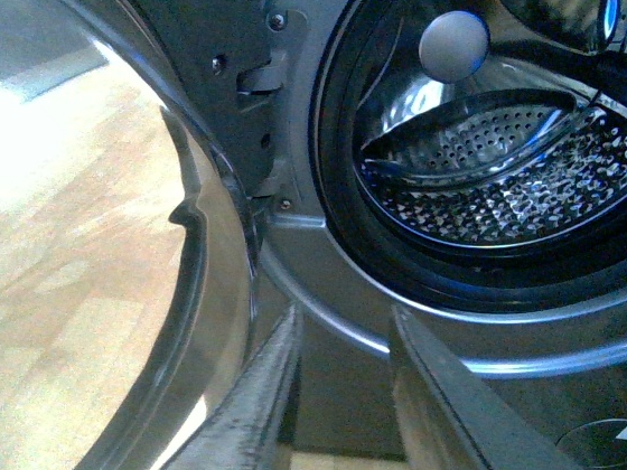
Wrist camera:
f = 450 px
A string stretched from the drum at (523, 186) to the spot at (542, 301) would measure thirty-five centimetres.
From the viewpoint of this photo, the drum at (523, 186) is seventy-four centimetres away.
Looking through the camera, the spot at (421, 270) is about forty-four centimetres away.
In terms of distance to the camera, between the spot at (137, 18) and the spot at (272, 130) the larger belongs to the spot at (272, 130).
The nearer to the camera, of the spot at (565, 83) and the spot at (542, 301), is the spot at (542, 301).
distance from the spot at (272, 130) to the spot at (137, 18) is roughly fifteen centimetres
